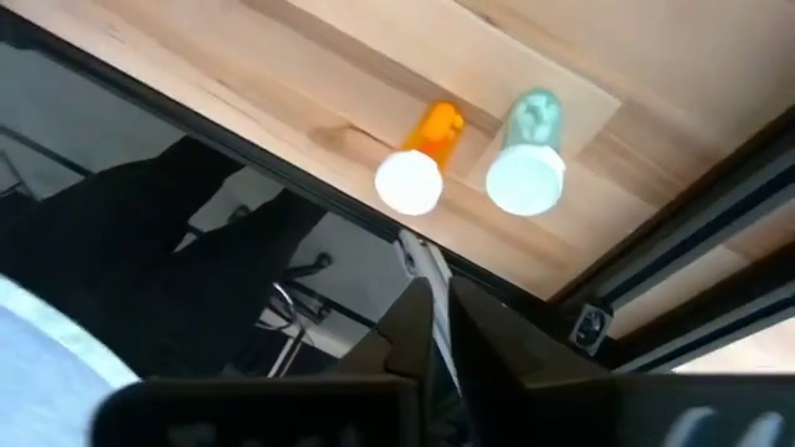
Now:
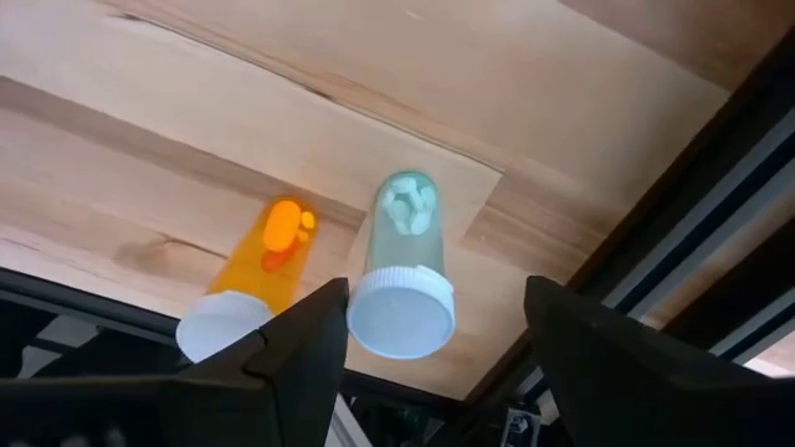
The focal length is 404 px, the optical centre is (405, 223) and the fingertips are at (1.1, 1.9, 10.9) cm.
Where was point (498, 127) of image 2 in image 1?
[627, 61]
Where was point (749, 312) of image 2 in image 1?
out of view
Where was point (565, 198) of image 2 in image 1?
[677, 130]
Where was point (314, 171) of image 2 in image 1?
[469, 83]
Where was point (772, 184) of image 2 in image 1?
out of view
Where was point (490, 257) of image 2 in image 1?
[598, 174]
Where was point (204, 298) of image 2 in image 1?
[394, 154]
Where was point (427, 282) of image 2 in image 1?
[548, 157]
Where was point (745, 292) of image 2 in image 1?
out of view
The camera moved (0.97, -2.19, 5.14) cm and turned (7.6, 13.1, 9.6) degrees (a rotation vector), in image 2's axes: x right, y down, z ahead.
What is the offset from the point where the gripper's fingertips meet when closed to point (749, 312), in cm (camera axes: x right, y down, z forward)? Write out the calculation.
Match in image 1: out of view, so can't triangulate
Estimated depth ≈ 15.3 cm
Right of the camera ≈ 13.2 cm
Down from the camera ≈ 3.4 cm
From the fingertips = (right, down, depth) − fingertips = (13.2, 3.4, 15.3) − (1.1, 1.9, 10.9) = (12.1, 1.5, 4.4) cm
Would the fingertips close on that exact spot? no
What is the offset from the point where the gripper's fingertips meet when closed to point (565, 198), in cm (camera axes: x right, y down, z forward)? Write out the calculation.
Match in image 1: (677, 130)
Lens distortion: small
Without the rotation = (677, 130) rotated by (-7.6, -13.1, -9.6) degrees = (542, 161)
Disparity in y = 161 − 198 = -37 px
Pixels from centre = 161 − 223 = -62 px
Depth = (focal length × move down − pixels from centre × move ahead) / disparity = (404 × (-2.19) − (-62) × 5.14) / (-37) = (-884.76 − (-318.68)) / (-37) = -566.08 / (-37) = 15.3 cm
Right of the camera = (x − centre x) × depth / focal length = (565 − 405) × 15.3 / 404 = 6.1 cm
Down from the camera = (y − centre y) × depth / focal length = (198 − 223) × 15.3 / 404 = -0.9 cm
From the fingertips = (right, down, depth) − fingertips = (6.1, -0.9, 15.3) − (1.1, 1.9, 10.9) = (5.0, -2.8, 4.4) cm
Would the fingertips close on that exact spot? no
